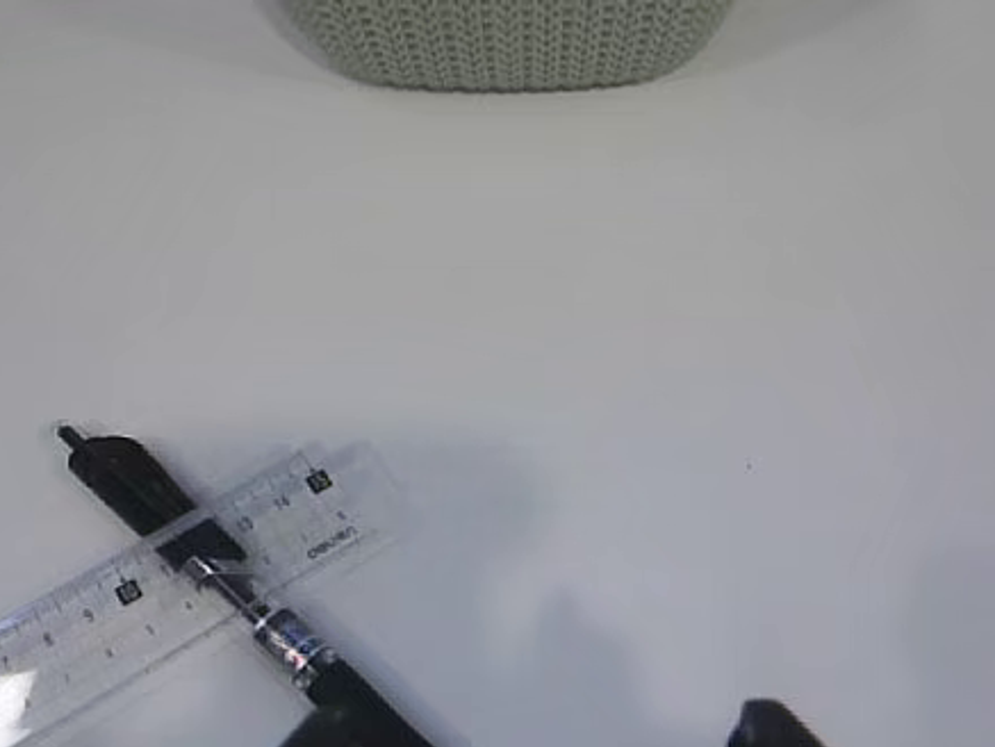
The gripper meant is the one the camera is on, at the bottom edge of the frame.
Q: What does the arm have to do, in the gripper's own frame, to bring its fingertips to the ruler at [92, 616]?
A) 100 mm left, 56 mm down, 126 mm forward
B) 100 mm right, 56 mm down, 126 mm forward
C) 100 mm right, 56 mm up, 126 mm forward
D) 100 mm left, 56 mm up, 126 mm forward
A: A) 100 mm left, 56 mm down, 126 mm forward
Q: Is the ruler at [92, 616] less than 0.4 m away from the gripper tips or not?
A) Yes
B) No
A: A) Yes
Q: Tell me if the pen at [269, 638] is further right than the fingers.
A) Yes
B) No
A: B) No
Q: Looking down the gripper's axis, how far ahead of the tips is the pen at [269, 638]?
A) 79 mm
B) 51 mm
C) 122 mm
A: C) 122 mm
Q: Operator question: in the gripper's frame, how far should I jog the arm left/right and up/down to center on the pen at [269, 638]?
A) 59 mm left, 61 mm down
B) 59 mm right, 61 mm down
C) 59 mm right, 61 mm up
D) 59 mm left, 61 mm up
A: A) 59 mm left, 61 mm down
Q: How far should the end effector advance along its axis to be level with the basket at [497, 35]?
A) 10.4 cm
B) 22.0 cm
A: B) 22.0 cm
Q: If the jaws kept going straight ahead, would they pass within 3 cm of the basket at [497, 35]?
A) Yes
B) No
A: B) No
